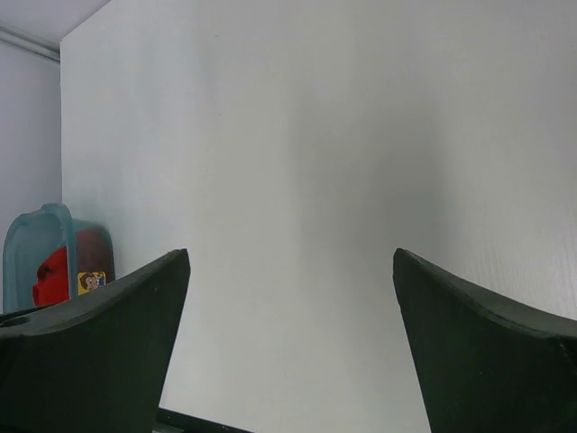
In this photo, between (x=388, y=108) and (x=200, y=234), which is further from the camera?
(x=200, y=234)

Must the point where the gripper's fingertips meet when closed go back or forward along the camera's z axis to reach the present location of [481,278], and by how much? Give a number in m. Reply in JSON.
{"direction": "forward", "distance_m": 0.160}

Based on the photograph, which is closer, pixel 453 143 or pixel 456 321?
pixel 456 321

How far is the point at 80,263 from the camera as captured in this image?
0.536 m

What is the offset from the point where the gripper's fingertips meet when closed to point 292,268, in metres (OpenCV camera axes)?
(0.004, 0.045, 0.265)

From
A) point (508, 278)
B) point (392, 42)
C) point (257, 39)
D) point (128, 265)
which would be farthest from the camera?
point (128, 265)

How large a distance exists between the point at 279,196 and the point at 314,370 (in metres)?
0.202

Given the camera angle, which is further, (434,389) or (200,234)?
(200,234)

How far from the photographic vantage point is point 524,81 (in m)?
0.297

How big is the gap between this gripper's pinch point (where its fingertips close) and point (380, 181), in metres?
0.236

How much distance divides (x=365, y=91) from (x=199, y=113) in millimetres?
254

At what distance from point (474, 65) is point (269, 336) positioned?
0.357m

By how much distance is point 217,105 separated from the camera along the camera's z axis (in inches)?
19.61

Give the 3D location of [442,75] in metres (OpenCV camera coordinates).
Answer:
(0.144, -0.131, 0.335)

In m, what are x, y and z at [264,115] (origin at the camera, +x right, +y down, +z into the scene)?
(-0.032, -0.124, 0.451)

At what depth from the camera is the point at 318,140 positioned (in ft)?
1.327

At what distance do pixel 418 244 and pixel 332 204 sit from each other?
3.97 inches

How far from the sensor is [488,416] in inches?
3.17

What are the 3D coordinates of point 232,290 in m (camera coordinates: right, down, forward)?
(-0.075, 0.099, 0.463)

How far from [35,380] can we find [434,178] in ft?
1.086

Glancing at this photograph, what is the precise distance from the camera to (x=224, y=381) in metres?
0.463

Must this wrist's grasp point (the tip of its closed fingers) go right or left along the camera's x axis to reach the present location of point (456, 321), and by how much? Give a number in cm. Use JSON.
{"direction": "right", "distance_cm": 4.5}

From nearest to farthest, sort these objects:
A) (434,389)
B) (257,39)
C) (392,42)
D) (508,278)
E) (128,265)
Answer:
1. (434,389)
2. (508,278)
3. (392,42)
4. (257,39)
5. (128,265)

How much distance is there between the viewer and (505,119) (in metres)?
0.304

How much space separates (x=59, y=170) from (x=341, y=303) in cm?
70.8

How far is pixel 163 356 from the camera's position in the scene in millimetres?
123

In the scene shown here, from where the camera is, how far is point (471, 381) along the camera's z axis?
0.281ft
